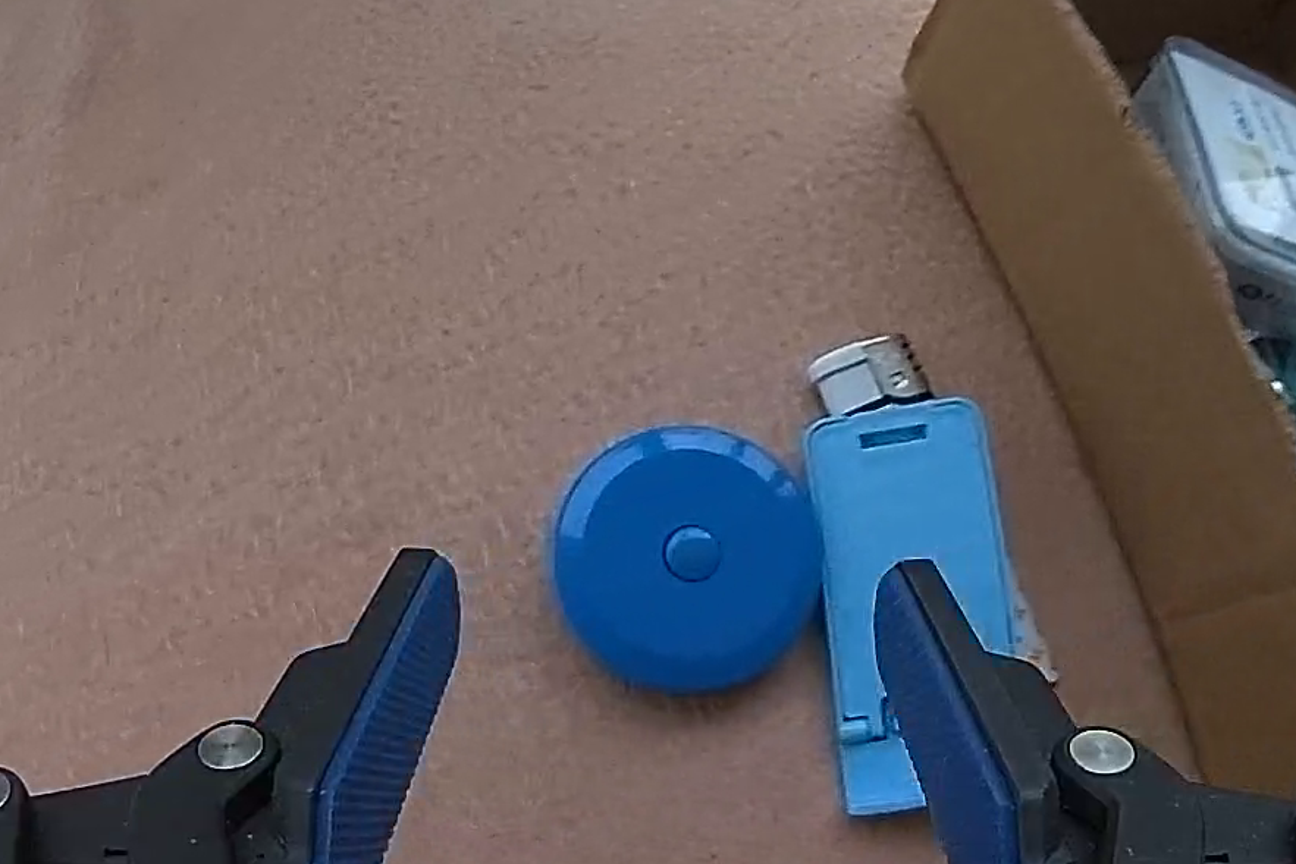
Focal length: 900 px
| the blue round tape measure at (683, 544) grip opening | 49mm |
| the cardboard box at (1034, 47) → the blue round tape measure at (683, 544) length | 121mm |
